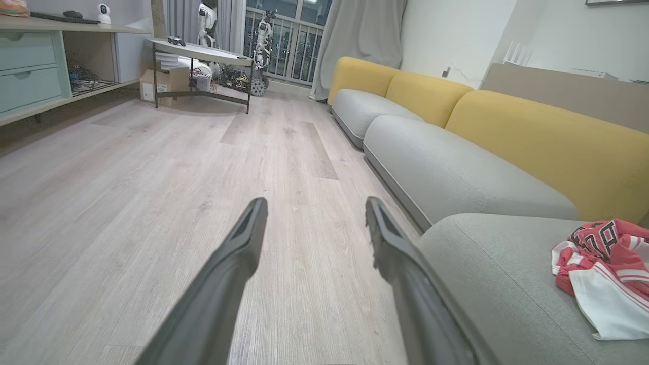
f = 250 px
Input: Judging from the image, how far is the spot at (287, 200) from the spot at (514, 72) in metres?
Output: Approximately 1.82 metres.
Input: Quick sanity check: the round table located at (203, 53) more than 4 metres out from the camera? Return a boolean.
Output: False
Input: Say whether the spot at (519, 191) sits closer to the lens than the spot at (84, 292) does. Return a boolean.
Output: False
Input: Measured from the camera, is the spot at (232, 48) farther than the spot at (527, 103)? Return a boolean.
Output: True
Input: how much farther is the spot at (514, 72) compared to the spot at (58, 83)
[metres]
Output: The spot at (514, 72) is farther by 0.57 metres.
